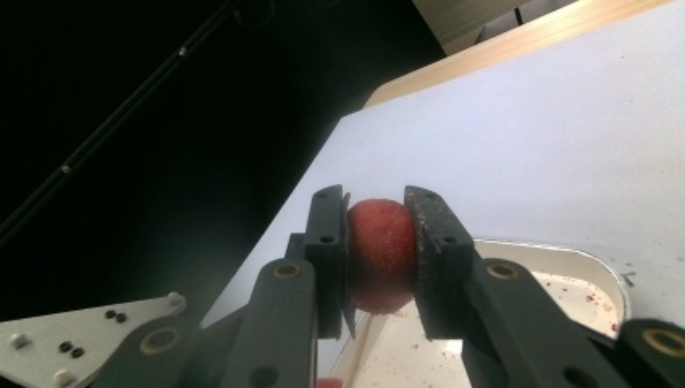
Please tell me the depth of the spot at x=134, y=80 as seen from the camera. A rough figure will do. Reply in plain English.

From the lens, the spot at x=134, y=80 is about 1021 millimeters away.

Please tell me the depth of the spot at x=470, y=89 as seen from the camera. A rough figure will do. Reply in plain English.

Measured from the camera, the spot at x=470, y=89 is 376 millimeters away.

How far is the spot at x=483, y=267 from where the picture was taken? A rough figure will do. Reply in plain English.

The depth of the spot at x=483, y=267 is 75 millimeters.

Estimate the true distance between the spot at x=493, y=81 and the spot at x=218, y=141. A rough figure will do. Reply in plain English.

The estimated distance from the spot at x=218, y=141 to the spot at x=493, y=81 is 904 millimeters.

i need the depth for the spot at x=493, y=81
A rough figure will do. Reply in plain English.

The range from the camera to the spot at x=493, y=81 is 355 millimeters.

